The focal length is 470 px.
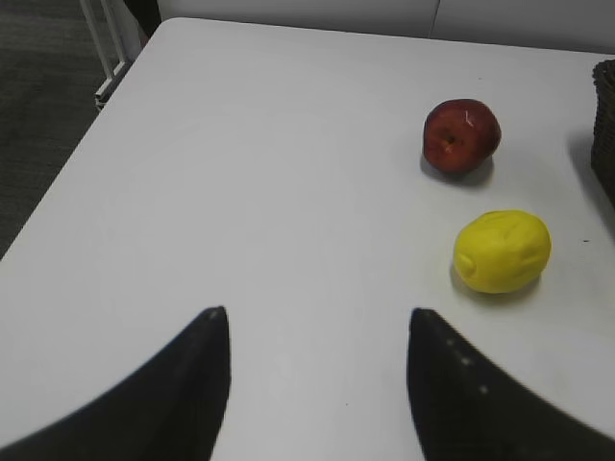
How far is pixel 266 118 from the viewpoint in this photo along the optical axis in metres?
0.495

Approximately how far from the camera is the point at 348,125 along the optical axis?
0.489 metres

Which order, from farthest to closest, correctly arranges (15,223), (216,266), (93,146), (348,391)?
(15,223)
(93,146)
(216,266)
(348,391)

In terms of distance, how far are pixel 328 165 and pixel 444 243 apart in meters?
0.131

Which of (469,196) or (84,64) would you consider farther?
(84,64)

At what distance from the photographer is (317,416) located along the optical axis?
0.311 meters

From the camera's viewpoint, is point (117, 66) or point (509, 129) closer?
point (509, 129)

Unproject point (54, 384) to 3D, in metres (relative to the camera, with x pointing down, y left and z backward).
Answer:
(0.117, 0.174, -0.328)

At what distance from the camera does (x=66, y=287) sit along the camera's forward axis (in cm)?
37.3

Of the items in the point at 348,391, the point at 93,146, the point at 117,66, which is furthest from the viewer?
the point at 117,66

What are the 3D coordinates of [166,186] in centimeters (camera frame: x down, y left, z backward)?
(-2.6, 12.9, -43.5)

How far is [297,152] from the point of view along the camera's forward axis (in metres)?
0.462

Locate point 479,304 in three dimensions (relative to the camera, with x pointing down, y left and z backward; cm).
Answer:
(6.8, -12.9, -35.7)

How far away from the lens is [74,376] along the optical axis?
0.331 meters

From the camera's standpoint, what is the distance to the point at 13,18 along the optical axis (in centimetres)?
200.6

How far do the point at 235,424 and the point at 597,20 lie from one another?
59.5cm

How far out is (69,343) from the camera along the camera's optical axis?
0.345 meters

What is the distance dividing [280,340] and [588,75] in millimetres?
467

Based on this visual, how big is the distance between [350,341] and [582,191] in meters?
0.261

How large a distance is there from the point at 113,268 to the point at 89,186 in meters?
0.099

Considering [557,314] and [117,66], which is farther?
[117,66]

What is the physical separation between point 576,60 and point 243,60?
0.394 metres

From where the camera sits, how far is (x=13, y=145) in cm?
151.5
